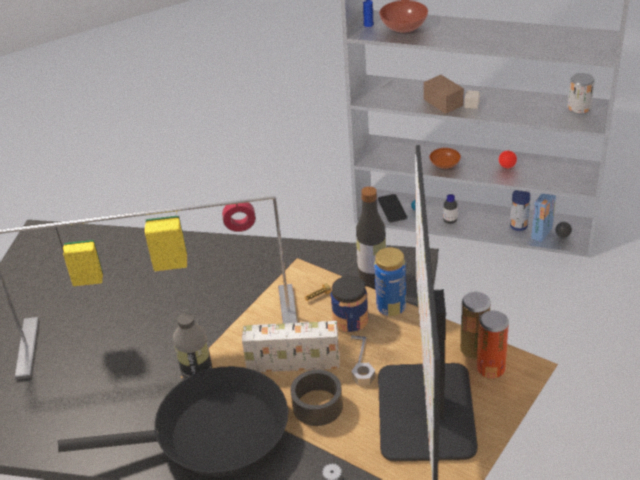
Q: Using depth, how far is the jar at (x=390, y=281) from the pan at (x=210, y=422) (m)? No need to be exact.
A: 0.4 metres
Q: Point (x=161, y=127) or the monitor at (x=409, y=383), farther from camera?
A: point (x=161, y=127)
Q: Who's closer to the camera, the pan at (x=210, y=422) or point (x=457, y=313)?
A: the pan at (x=210, y=422)
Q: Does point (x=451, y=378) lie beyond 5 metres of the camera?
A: no
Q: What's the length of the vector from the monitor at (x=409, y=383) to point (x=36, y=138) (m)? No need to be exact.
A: 2.8 metres
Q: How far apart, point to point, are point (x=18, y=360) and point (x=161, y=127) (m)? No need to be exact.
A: 2.3 metres
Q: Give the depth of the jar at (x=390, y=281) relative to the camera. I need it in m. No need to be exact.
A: 1.9 metres
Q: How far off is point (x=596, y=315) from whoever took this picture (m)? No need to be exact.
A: 3.2 metres
